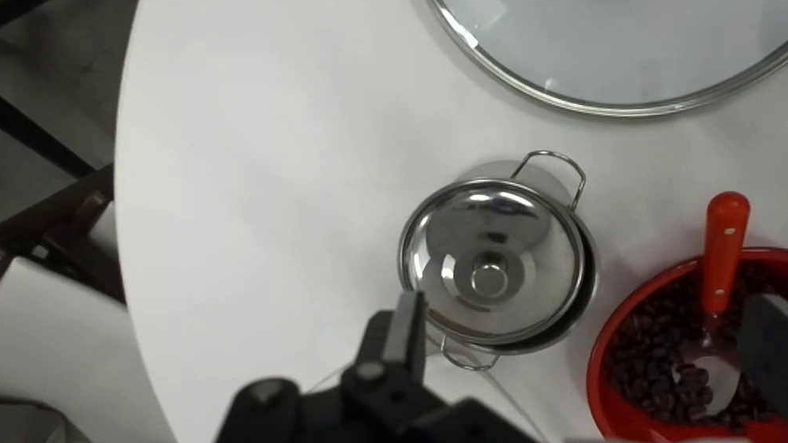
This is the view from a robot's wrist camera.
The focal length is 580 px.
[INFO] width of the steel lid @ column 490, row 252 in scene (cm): 9.2
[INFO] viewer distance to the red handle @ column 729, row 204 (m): 0.251
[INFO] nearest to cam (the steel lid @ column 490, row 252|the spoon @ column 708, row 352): steel lid
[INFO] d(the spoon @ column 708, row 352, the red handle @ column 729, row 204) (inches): 5.6
